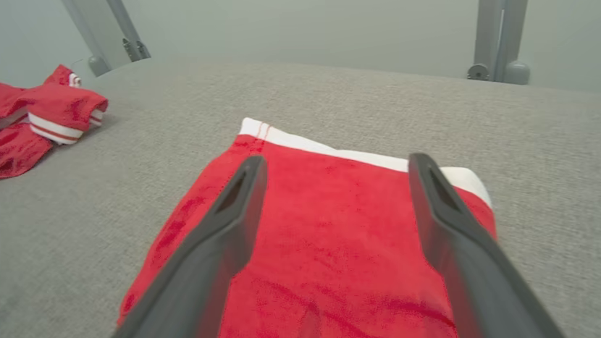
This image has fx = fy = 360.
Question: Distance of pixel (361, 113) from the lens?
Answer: 31.6 cm

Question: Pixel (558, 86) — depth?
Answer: 56.8 cm

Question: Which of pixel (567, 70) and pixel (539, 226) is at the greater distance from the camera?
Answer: pixel (567, 70)

